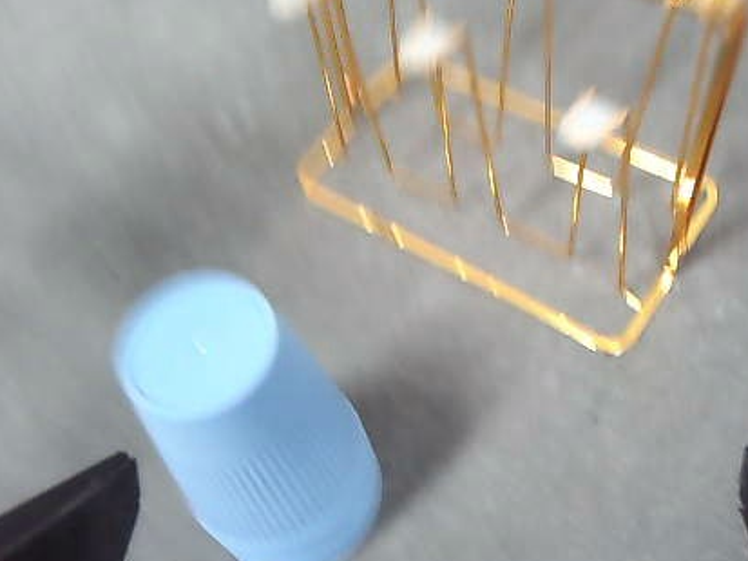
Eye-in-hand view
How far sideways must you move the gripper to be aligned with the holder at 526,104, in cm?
Just about 5.7cm right.
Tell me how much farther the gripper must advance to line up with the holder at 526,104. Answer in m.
It's 0.435m.
